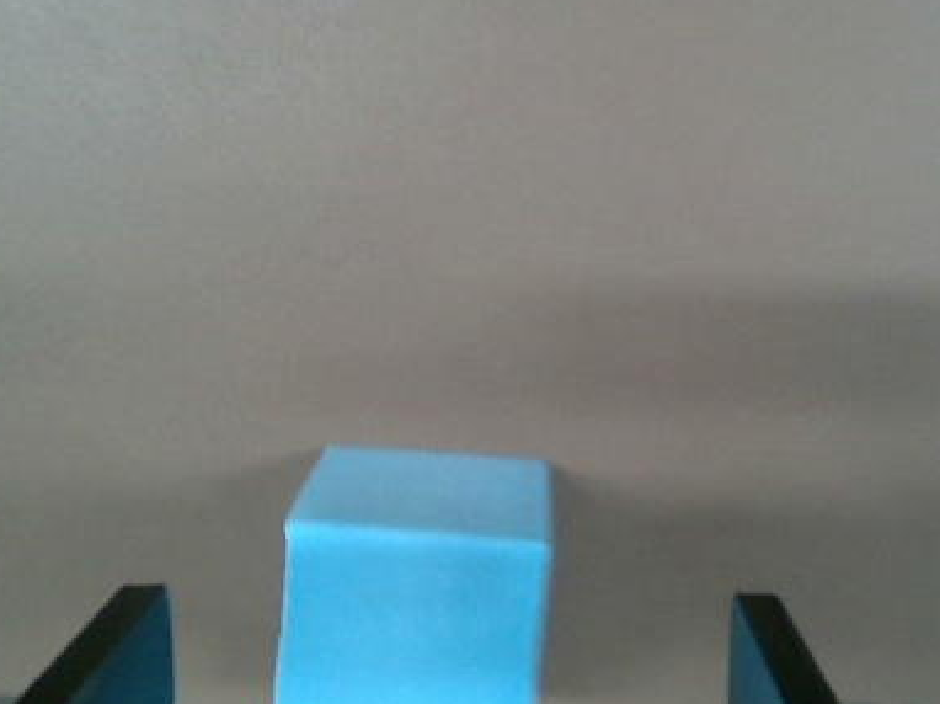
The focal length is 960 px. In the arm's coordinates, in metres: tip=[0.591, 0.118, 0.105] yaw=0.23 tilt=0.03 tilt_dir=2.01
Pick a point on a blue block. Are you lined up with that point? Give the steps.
Blue block: pixel (414, 594)
Where the gripper would land: (478, 484)
Gap right in the image ≈ -0.014 m
Gap up in the image ≈ -0.018 m
Image right, in the arm's axes = (cos(yaw), sin(yaw)) = (cos(0.23), sin(0.23)) = (0.974, 0.228)
Image up, in the arm's axes = (-sin(yaw), cos(yaw)) = (-0.228, 0.974)
Move = gap right × image right + gap up × image up = -0.014 × (0.974, 0.228) + (-0.018) × (-0.228, 0.974) = (-0.010, -0.021) m
Goal = tip + move = (0.591, 0.118) + (-0.010, -0.021) = (0.581, 0.097) m
Distance to move = √((-0.010)² + (-0.021)²) = 0.023 m
Lined up (within 0.02 m)? 0.023 ≥ 0.02, so no
